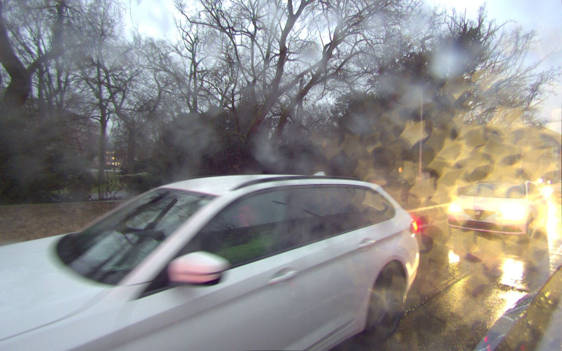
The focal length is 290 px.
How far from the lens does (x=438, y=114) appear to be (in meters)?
18.8

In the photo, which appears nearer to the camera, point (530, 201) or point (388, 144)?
point (530, 201)

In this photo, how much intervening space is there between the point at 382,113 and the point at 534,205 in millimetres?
9470

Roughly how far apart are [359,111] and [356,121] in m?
1.17

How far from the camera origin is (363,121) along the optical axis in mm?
14734

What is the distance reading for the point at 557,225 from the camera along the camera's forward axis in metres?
8.88

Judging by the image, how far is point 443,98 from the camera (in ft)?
59.0

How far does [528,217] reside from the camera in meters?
6.84

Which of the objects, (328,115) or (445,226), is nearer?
(445,226)

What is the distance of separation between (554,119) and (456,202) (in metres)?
51.6

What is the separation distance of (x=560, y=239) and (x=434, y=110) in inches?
598

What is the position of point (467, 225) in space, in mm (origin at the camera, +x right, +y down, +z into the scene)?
(4886, 1333, 7485)

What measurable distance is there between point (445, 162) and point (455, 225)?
42.6 feet

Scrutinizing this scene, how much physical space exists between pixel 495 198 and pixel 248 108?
7.97 metres

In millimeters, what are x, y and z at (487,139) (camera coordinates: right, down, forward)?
(22830, -3356, 31555)

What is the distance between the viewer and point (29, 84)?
32.1 feet

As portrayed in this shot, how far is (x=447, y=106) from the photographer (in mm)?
18682

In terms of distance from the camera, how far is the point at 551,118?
4347 cm

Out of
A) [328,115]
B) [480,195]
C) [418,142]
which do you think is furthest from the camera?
[328,115]

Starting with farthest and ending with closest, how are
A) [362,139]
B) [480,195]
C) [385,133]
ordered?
1. [385,133]
2. [362,139]
3. [480,195]

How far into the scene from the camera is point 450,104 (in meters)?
18.2

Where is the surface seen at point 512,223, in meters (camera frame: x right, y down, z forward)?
(5.53, 1.15, 6.85)

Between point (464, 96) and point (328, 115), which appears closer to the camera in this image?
point (464, 96)
